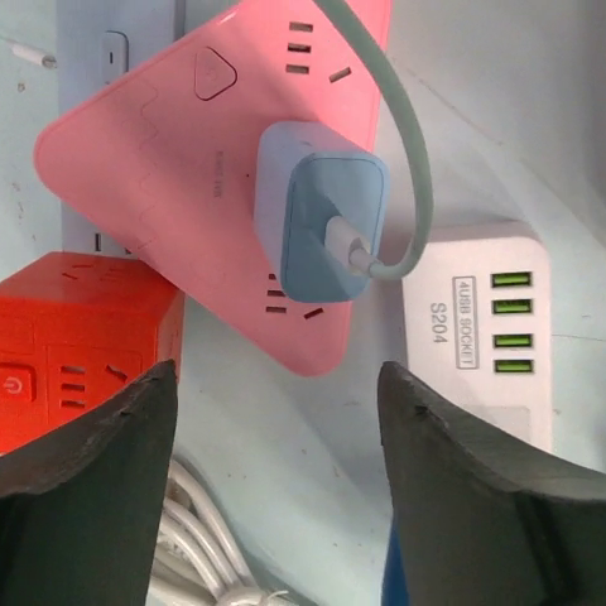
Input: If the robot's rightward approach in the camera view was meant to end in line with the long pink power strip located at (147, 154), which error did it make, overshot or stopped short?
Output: Overshot
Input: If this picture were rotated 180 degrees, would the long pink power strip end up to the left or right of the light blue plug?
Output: Right
